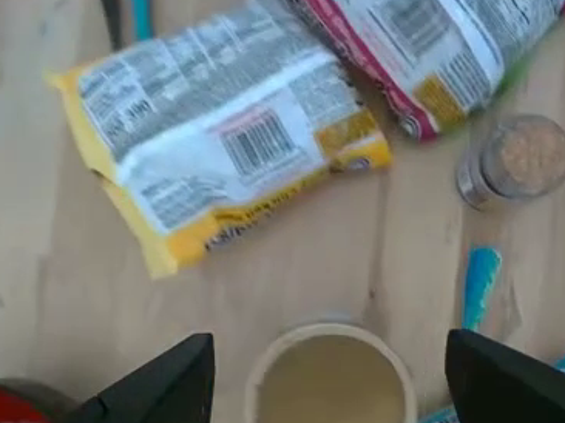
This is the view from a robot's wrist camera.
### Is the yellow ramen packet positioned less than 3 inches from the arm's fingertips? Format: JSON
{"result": false}

